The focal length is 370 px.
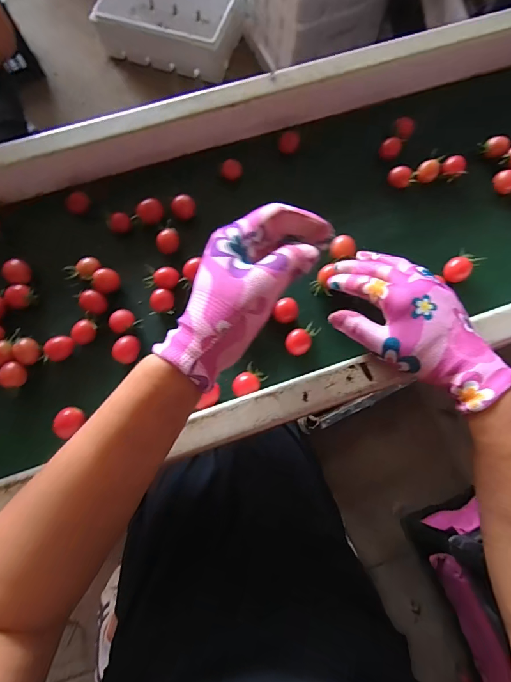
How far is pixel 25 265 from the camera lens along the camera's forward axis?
40.8cm

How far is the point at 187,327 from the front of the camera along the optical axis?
0.240 m

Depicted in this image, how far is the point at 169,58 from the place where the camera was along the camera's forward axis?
113.6cm

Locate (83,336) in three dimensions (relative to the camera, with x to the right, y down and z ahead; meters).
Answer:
(-0.179, -0.004, 0.385)

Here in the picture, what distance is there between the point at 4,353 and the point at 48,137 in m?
0.229

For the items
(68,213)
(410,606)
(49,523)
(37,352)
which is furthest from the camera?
(410,606)

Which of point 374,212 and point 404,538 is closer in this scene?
point 374,212

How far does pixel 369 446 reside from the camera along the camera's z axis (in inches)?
35.22

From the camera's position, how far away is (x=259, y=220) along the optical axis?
0.818 feet

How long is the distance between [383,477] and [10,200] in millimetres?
877

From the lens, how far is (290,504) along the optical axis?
19.64 inches

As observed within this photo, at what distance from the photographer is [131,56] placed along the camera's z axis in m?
1.169

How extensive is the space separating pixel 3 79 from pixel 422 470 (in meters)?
1.135

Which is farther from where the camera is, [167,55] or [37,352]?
[167,55]

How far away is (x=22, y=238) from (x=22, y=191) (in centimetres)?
5.1

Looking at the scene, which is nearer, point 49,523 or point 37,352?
point 49,523

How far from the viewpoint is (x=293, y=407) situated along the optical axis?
0.328 metres

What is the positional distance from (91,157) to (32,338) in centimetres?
21.3

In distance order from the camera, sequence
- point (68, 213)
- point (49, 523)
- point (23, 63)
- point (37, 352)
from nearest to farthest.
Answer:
point (49, 523) < point (37, 352) < point (68, 213) < point (23, 63)

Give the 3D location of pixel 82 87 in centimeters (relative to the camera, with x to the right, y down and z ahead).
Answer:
(-50.9, -74.4, 108.8)

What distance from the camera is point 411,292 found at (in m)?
0.305

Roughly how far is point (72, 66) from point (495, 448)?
1.392 meters

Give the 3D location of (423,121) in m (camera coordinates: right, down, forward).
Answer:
(0.239, -0.313, 0.527)
